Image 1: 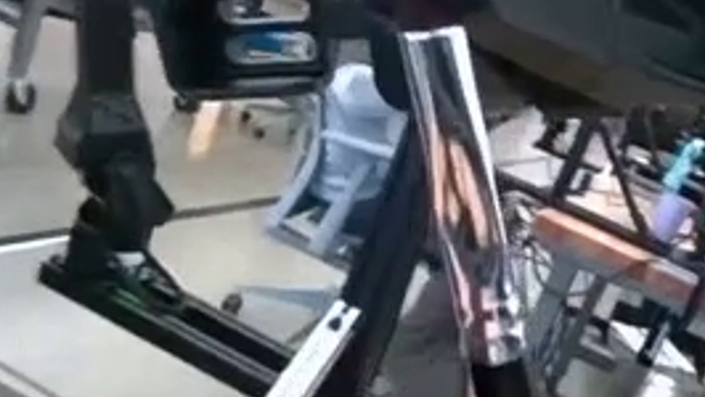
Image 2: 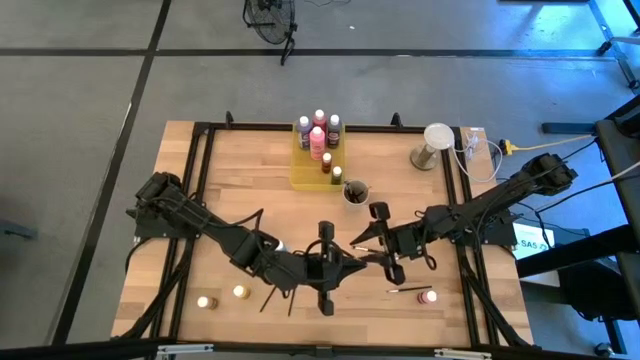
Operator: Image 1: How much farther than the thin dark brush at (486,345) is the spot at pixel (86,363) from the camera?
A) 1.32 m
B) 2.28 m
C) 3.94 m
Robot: B)
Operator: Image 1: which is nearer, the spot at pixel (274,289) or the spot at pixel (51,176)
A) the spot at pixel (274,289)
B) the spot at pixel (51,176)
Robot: A)
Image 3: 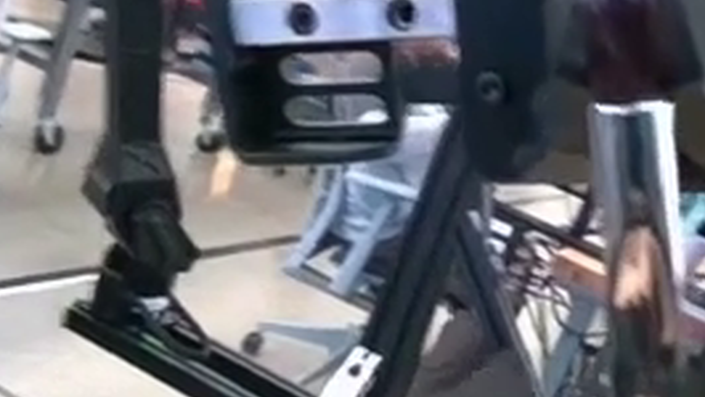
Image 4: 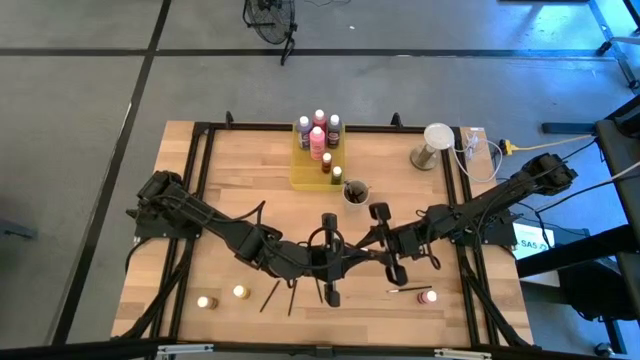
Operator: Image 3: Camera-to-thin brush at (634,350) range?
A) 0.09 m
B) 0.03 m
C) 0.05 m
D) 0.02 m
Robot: A)
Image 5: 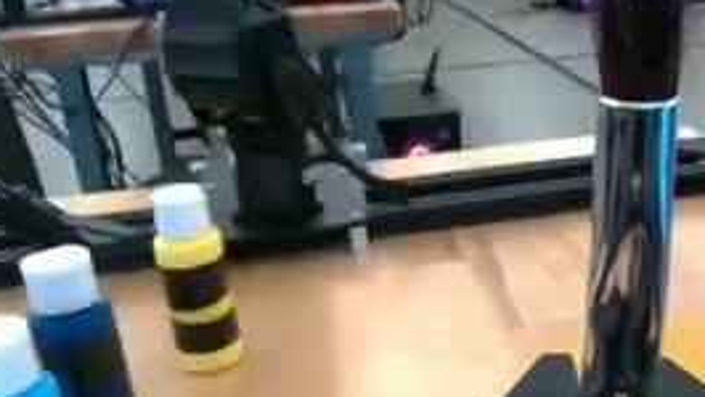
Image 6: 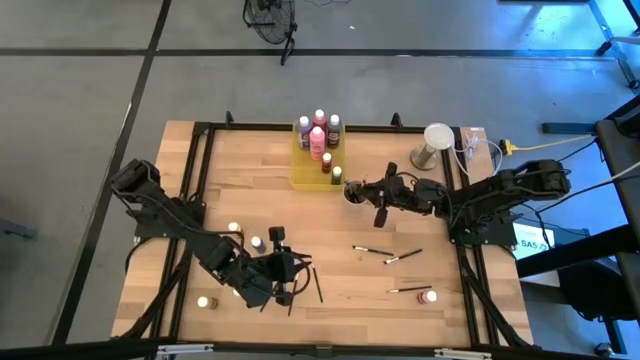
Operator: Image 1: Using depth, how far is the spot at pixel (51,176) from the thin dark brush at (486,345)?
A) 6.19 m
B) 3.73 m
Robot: B)
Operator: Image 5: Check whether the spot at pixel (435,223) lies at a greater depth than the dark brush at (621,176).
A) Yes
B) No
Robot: A)
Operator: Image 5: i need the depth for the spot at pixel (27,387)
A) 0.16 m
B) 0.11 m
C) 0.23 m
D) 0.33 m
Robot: D)
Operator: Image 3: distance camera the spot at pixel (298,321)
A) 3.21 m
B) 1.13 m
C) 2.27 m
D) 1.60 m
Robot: A)
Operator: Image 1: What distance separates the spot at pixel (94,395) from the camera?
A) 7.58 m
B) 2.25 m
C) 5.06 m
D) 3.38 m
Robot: B)
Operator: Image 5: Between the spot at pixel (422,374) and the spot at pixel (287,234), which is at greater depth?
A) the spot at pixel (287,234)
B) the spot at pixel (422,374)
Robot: A)
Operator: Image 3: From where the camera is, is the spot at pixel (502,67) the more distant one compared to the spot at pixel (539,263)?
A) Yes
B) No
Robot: B)
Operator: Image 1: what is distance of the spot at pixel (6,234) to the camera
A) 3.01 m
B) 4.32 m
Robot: A)
